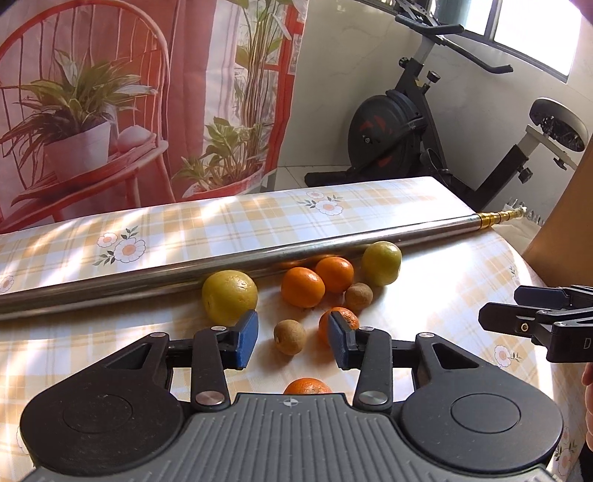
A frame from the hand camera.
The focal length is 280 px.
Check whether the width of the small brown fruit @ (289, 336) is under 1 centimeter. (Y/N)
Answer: N
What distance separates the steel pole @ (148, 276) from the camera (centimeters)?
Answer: 22.4 centimeters
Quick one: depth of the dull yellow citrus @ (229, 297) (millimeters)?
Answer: 214 millimeters
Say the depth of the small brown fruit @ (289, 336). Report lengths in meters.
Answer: 0.213 meters
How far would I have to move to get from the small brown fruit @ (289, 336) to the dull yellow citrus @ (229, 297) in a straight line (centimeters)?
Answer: 5.7 centimeters
